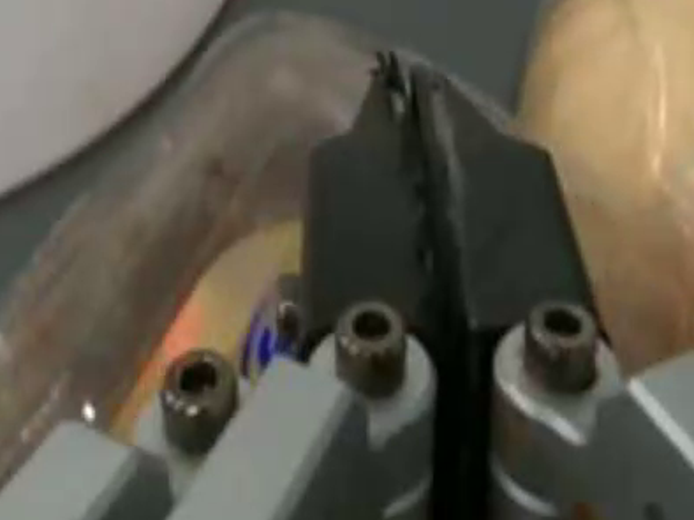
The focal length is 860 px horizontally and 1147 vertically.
Query: Which of point (490, 201) and point (108, 261) is at the greater distance from the camera?
1) point (490, 201)
2) point (108, 261)
Result: 2)
Query: Which of point (388, 281) and point (208, 497) is at the greater distance from the camera?
1) point (388, 281)
2) point (208, 497)
Result: 1)
Query: Which of point (675, 85) and point (499, 293) is at the greater distance from the camera?
1) point (675, 85)
2) point (499, 293)
Result: 1)
Query: From this vantage point, how far off is point (34, 356)?
1) 183 mm
2) 89 mm
3) 770 mm
4) 375 mm
Result: 1)
